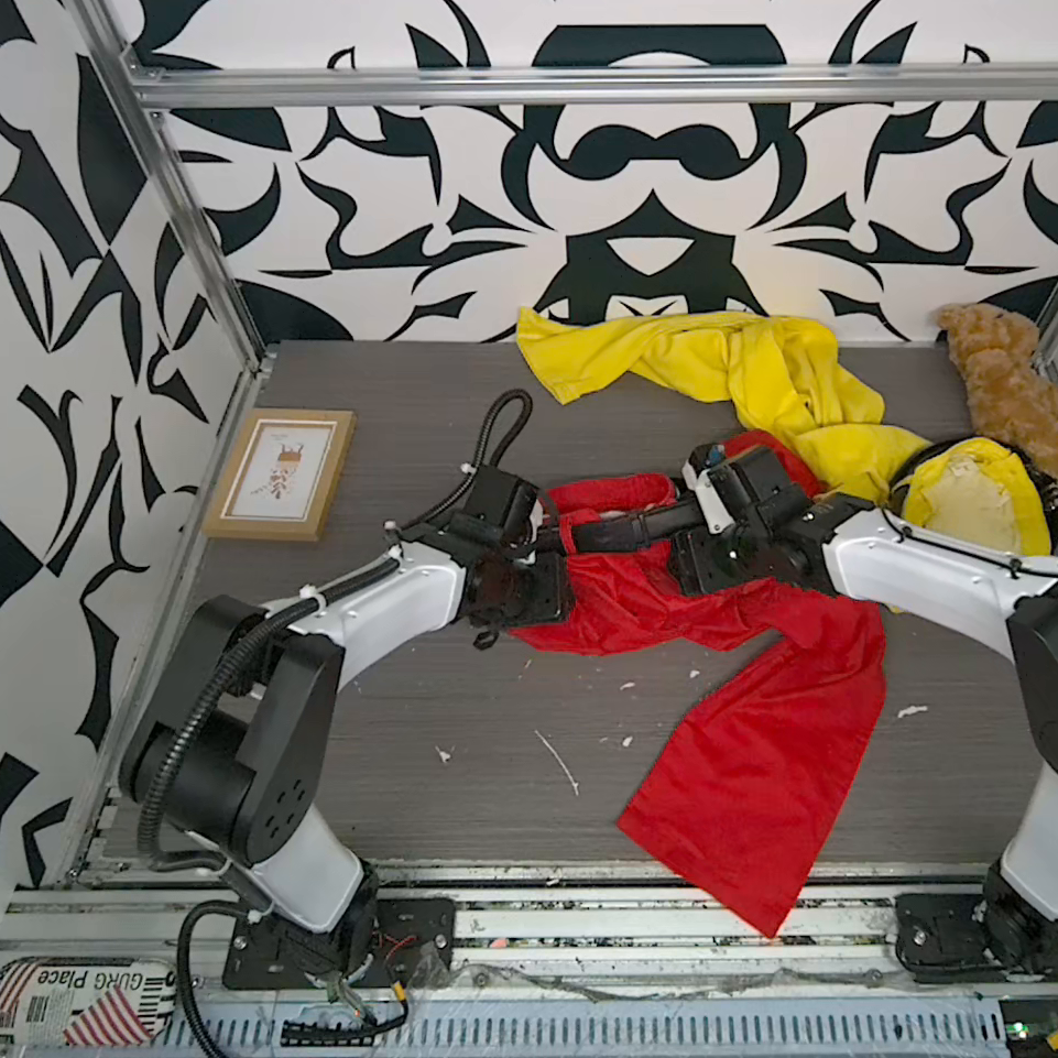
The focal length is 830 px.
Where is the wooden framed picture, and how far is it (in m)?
(281, 478), 1.066 m
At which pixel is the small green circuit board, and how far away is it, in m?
(1047, 1039), 0.719 m
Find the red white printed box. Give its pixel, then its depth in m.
(32, 1003), 0.697 m
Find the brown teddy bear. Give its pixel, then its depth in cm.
(1012, 396), 106.9 cm
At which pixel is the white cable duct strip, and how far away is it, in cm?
(412, 1025), 71.5 cm
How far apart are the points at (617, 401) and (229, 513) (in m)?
0.517
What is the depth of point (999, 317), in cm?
115.1
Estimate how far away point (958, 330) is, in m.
1.164
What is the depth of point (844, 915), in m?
0.777
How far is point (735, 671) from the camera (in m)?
0.911
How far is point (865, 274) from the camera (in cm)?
118.0
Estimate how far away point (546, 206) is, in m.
1.091
